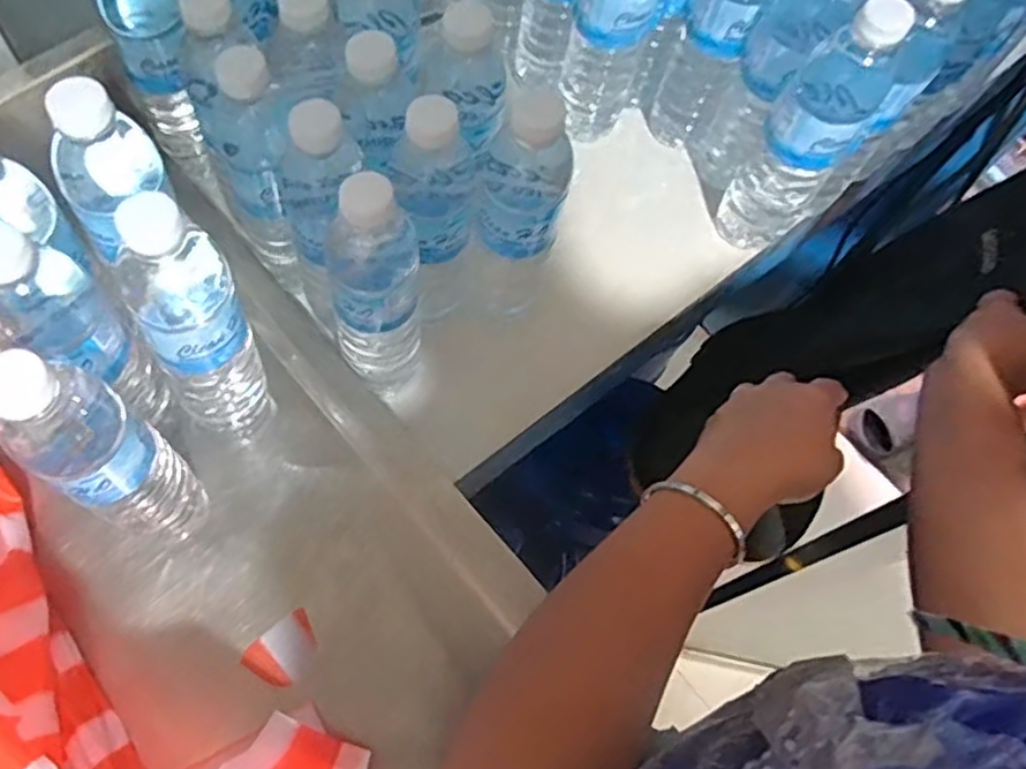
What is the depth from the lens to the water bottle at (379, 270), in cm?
46.8
